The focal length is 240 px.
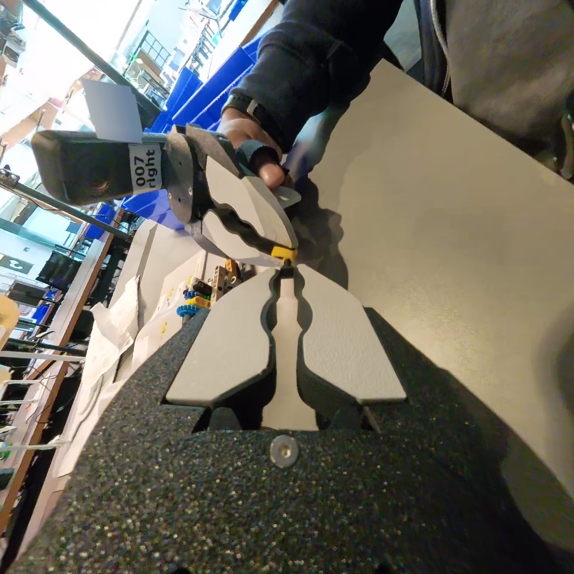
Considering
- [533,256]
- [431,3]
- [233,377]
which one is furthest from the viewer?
[431,3]

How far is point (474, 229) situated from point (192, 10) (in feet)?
19.80

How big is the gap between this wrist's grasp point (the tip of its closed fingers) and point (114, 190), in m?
0.15

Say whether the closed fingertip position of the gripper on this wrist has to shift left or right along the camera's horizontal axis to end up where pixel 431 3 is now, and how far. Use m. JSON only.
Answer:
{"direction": "right", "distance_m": 0.090}

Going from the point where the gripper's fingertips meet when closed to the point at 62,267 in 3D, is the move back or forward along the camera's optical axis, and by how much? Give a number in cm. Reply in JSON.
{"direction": "forward", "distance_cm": 300.0}

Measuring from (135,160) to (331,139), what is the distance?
204 millimetres

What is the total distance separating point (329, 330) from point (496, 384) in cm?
8.9

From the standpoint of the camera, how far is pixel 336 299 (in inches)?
3.94

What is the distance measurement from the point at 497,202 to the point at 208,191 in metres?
0.19

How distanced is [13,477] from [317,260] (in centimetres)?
169.0

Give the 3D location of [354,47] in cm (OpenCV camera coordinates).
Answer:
(7.3, -26.0, 26.2)

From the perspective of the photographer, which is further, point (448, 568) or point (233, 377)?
point (233, 377)

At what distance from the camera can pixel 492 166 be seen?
0.15m

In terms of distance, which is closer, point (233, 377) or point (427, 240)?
point (233, 377)

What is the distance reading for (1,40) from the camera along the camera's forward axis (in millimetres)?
3815

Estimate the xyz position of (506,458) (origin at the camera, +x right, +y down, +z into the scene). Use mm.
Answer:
(90, 70, 99)

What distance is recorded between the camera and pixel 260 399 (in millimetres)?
73

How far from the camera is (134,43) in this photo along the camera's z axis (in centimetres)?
423.1

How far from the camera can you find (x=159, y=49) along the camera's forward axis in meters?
4.30

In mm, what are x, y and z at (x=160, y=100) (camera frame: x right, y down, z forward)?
(-1996, -2939, 3797)

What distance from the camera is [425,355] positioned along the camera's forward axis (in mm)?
132

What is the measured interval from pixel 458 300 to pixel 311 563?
13.7 centimetres

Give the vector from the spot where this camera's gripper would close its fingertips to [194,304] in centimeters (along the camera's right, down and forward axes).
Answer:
(-8.2, 2.6, 7.1)

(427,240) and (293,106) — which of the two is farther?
(293,106)

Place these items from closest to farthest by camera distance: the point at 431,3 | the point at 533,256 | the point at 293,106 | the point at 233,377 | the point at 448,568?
the point at 448,568, the point at 233,377, the point at 533,256, the point at 431,3, the point at 293,106

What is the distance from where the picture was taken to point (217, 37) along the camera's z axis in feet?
11.28

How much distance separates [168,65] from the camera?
4327 millimetres
